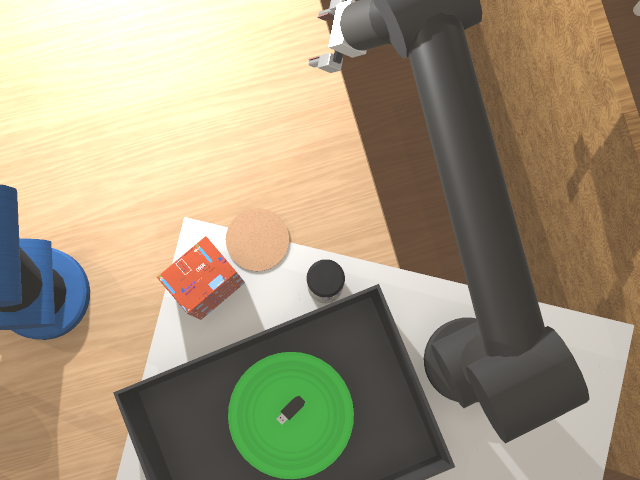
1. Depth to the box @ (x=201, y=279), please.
Depth: 1.44 m.
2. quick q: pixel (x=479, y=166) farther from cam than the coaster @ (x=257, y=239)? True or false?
false
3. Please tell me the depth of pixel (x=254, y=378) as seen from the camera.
Somewhere near 1.57 m.
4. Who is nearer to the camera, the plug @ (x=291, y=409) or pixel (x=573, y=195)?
It's the plug @ (x=291, y=409).
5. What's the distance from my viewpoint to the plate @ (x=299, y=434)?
It's 1.57 m away.
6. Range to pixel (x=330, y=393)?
Looks like 1.57 m.
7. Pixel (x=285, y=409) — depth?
It's about 1.57 m away.
